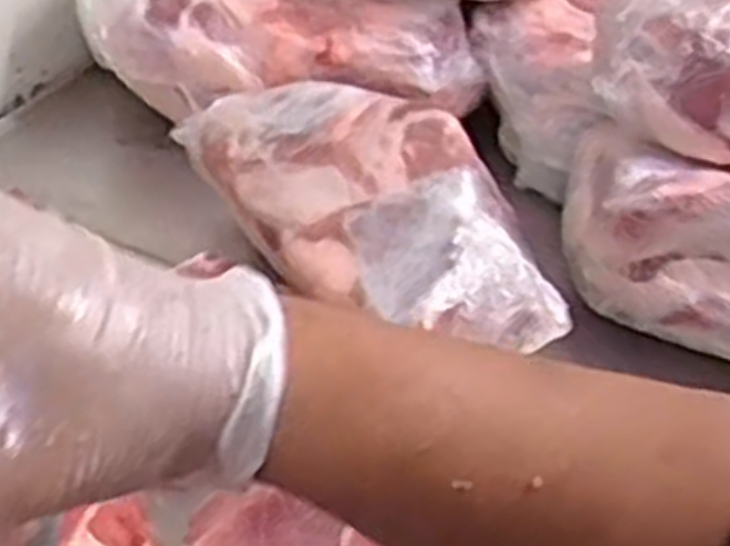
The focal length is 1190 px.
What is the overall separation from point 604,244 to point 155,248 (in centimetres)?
41.2

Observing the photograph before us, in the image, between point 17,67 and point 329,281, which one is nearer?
point 329,281

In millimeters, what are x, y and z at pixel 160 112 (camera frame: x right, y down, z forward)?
(-196, -155, 1163)

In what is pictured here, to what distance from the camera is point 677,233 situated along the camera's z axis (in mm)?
905

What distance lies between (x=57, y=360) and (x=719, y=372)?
742 millimetres

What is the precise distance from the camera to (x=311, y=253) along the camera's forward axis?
894mm

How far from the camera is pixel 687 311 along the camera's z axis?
3.018ft

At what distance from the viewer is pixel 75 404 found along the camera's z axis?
1.001 feet

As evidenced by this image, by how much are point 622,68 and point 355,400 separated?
1.996 ft

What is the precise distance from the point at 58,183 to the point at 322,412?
2.867 feet

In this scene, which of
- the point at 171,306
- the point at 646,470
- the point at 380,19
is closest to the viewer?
the point at 171,306

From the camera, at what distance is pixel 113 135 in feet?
3.914

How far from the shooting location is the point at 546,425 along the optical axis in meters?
0.386

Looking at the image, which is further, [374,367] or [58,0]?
[58,0]

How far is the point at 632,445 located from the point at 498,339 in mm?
467

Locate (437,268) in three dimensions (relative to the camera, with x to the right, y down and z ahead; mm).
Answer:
(52, -4, 848)

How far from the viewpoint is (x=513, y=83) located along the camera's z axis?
1134 millimetres

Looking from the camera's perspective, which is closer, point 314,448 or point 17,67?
point 314,448

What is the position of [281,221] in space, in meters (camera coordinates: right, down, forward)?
(-0.065, -0.040, 0.937)

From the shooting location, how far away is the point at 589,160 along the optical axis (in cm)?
97.9

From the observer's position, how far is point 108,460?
309 millimetres

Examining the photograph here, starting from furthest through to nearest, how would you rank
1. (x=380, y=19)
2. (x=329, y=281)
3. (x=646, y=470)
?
(x=380, y=19), (x=329, y=281), (x=646, y=470)

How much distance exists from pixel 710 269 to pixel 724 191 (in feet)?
0.205
